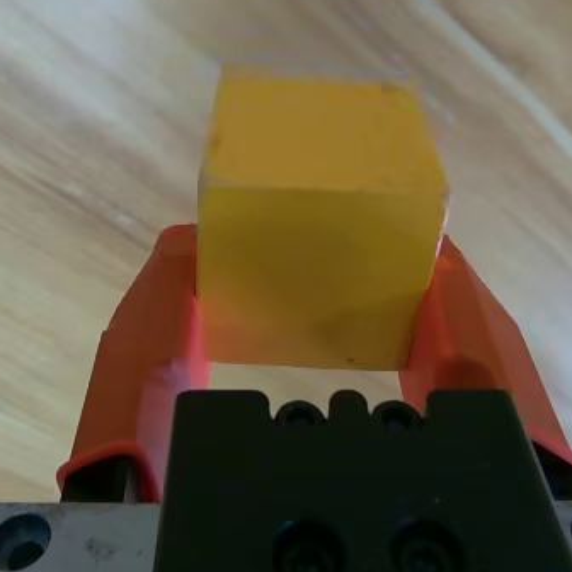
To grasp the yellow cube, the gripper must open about 4.2 centimeters.
